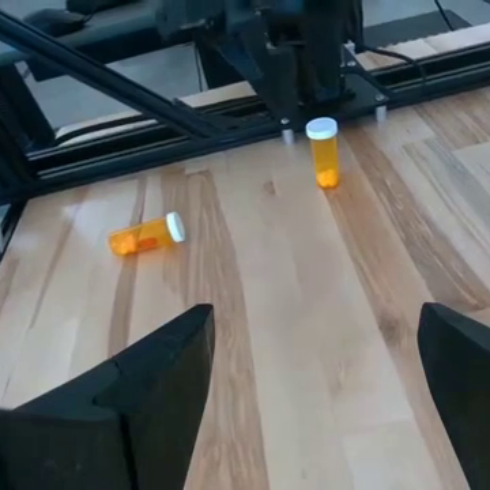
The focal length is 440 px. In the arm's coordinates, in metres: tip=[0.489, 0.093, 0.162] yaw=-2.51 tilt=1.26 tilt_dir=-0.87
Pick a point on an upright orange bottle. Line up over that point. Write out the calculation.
Upright orange bottle: at (323, 151)
Where the gripper would land: below the image
Gap right in the image ≈ 0.007 m
Gap up in the image ≈ 0.290 m
Image right, in the arm's axes = (cos(yaw), sin(yaw)) = (cos(-2.51), sin(-2.51)) = (-0.807, -0.590)
Image up, in the arm's axes = (-sin(yaw), cos(yaw)) = (0.590, -0.807)
Move = gap right × image right + gap up × image up = 0.007 × (-0.807, -0.590) + 0.290 × (0.590, -0.807) = (0.165, -0.238) m
Target = tip + move = (0.489, 0.093) + (0.165, -0.238) = (0.654, -0.145) m
Distance to move = √(0.165² + (-0.238)²) = 0.290 m
Lined up before the move (within 0.02 m)? 0.290 ≥ 0.02, so no
